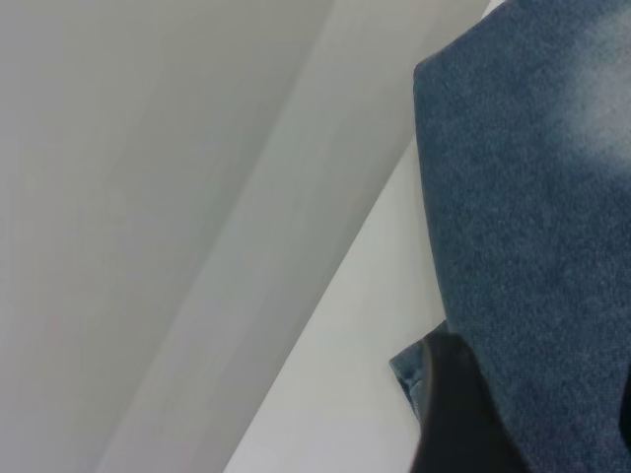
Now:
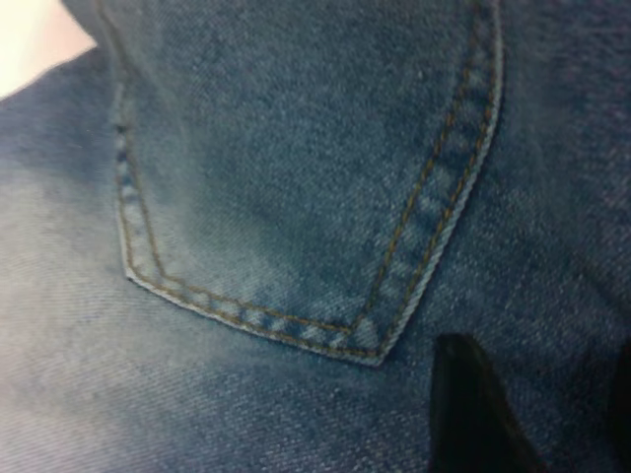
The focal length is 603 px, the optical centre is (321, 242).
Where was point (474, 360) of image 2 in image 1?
on the gripper
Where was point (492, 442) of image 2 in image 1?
on the gripper
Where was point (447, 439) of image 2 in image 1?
on the gripper
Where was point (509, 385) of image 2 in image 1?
moved
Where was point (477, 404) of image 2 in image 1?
on the gripper
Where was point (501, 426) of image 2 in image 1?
on the gripper
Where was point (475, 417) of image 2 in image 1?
on the gripper
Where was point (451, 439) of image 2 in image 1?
on the gripper
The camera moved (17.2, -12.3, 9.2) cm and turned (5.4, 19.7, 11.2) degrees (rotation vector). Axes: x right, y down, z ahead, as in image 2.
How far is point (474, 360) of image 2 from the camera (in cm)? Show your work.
Same point in image 1: it moves with the camera, so can't triangulate
Depth by eye ≈ 11.0 cm
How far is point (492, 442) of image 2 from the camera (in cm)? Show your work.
Same point in image 1: it moves with the camera, so can't triangulate
Depth by eye ≈ 8.5 cm
